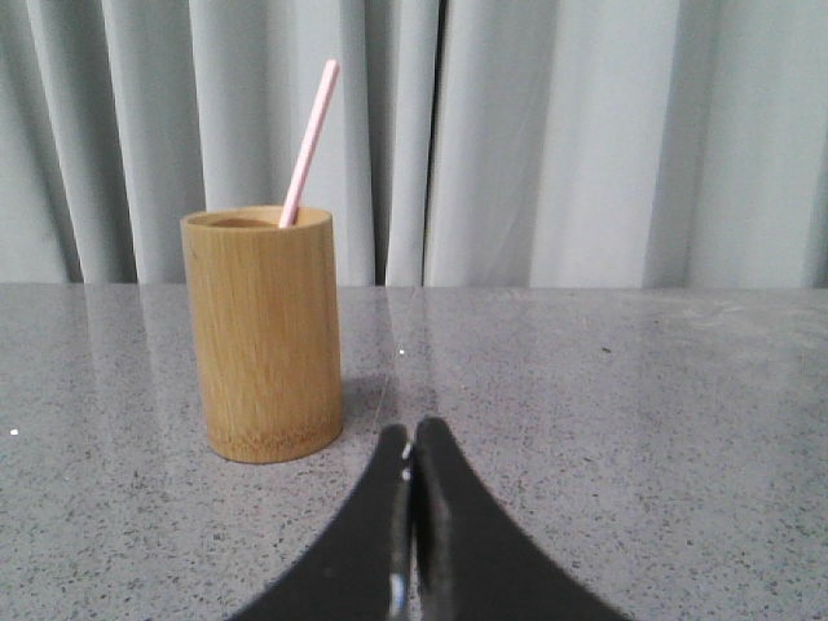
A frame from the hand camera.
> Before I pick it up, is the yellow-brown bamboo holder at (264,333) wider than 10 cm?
No
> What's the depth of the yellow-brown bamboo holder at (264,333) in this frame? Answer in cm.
32.7 cm
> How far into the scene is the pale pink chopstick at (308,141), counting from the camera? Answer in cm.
38.7 cm
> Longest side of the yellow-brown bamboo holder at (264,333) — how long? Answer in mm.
150 mm
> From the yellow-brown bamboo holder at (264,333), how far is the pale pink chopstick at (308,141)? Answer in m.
0.129 m
